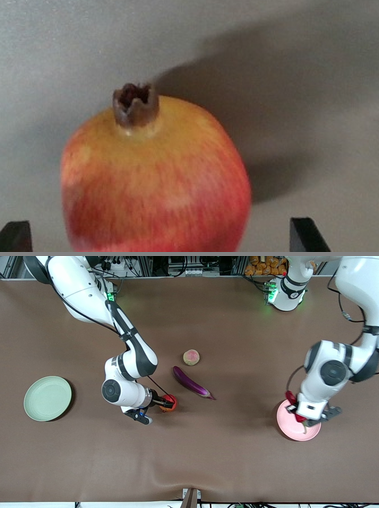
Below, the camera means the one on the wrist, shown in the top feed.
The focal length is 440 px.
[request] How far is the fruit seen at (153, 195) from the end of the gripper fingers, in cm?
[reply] 2.9 cm
